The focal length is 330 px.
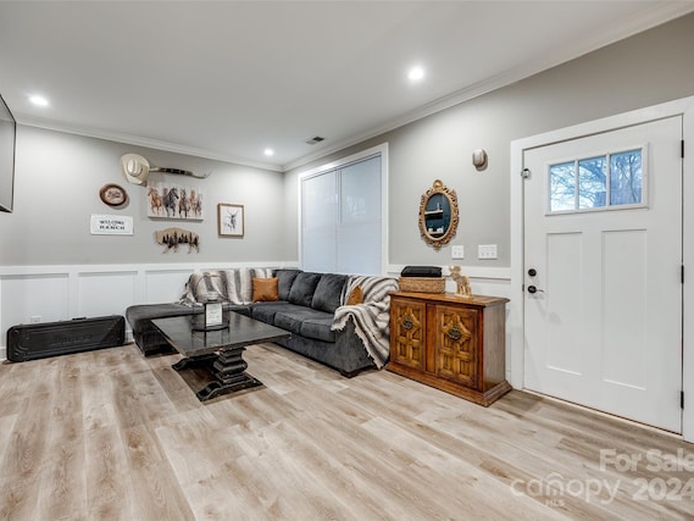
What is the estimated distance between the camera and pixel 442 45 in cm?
254

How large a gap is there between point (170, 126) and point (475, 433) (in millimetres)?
4450

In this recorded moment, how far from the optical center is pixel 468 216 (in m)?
3.22

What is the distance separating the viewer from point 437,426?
2267 mm

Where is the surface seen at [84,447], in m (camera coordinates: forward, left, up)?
(1.95, 1.57, -1.12)

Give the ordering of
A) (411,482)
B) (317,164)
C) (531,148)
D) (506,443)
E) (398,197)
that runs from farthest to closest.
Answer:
(317,164)
(398,197)
(531,148)
(506,443)
(411,482)

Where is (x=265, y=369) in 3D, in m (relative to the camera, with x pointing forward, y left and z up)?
(3.33, 0.83, -1.09)

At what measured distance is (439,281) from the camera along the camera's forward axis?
10.3ft

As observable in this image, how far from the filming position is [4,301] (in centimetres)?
358

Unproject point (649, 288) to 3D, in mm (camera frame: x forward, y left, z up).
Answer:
(2290, -2005, -186)

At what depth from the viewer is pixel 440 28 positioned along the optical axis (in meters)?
2.36

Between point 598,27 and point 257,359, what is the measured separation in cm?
403

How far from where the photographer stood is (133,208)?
4411mm

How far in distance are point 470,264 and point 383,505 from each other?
222cm

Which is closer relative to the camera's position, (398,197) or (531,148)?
(531,148)

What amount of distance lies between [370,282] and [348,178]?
5.24 ft

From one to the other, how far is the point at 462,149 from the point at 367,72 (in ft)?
3.78

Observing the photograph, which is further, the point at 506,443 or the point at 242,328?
the point at 242,328

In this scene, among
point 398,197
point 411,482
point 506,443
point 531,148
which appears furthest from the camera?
point 398,197

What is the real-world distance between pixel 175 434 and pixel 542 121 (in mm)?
3557

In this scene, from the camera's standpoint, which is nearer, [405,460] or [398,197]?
[405,460]

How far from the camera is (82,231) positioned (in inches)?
160

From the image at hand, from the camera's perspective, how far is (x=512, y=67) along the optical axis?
2.84 metres
